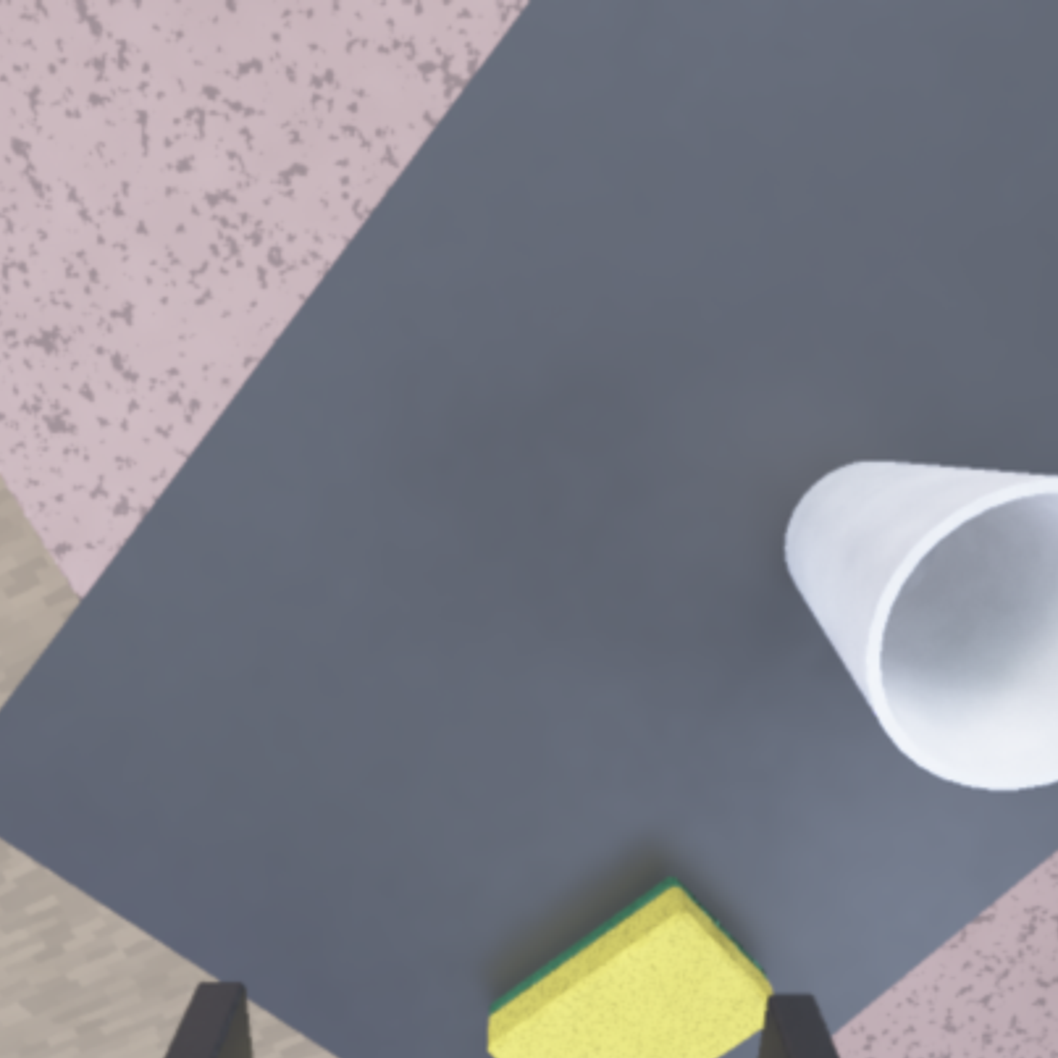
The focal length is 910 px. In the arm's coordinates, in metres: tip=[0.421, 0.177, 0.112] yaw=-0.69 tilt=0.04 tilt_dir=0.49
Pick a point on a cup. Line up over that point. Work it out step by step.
Cup: pixel (998, 613)
Going straight down, the gripper lands at: (505, 644)
Offset right in the image ≈ 0.150 m
Offset up in the image ≈ 0.028 m
Image right, in the arm's axes = (cos(yaw), sin(yaw)) = (cos(-0.69), sin(-0.69)) = (0.771, -0.637)
Image up, in the arm's axes = (-sin(yaw), cos(yaw)) = (0.637, 0.771)
Move = offset right × image right + offset up × image up = 0.150 × (0.771, -0.637) + 0.028 × (0.637, 0.771) = (0.133, -0.074) m
New position = tip + move = (0.421, 0.177) + (0.133, -0.074) = (0.554, 0.103) m
Length of the move = √(0.133² + (-0.074)²) = 0.152 m
Lined up before the move (within 0.02 m)? 0.152 ≥ 0.02, so no
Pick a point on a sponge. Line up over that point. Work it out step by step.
Sponge: pixel (628, 1009)
Going straight down, the gripper lands at: (505, 644)
Offset right in the image ≈ 0.049 m
Offset up in the image ≈ -0.139 m
Image right, in the arm's axes = (cos(yaw), sin(yaw)) = (cos(-0.69), sin(-0.69)) = (0.771, -0.637)
Image up, in the arm's axes = (-sin(yaw), cos(yaw)) = (0.637, 0.771)
Move = offset right × image right + offset up × image up = 0.049 × (0.771, -0.637) + (-0.139) × (0.637, 0.771) = (-0.051, -0.138) m
New position = tip + move = (0.421, 0.177) + (-0.051, -0.138) = (0.370, 0.039) m
Length of the move = √((-0.051)² + (-0.138)²) = 0.147 m
Lined up before the move (within 0.02 m)? 0.147 ≥ 0.02, so no
